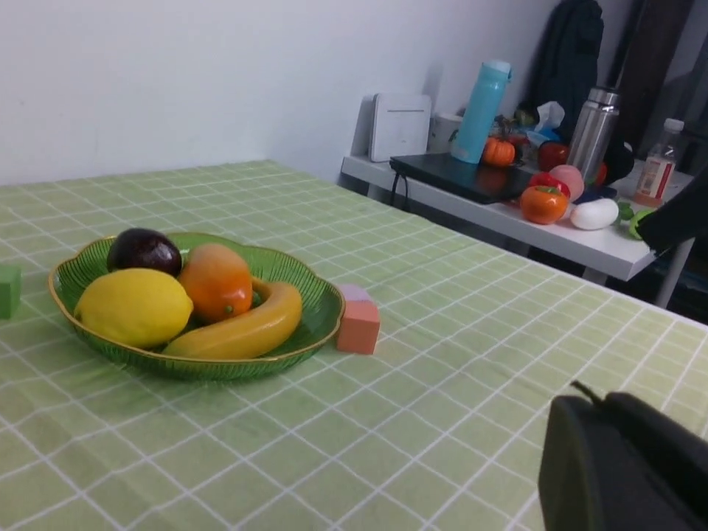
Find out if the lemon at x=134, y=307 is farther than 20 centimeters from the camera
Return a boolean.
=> True
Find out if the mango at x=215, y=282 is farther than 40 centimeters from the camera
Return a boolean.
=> True
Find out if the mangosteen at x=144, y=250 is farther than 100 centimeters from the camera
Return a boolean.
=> False
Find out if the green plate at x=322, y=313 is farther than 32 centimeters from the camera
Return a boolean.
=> True
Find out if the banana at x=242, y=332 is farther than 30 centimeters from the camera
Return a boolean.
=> True
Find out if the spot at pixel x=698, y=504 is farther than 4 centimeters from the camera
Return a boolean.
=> True
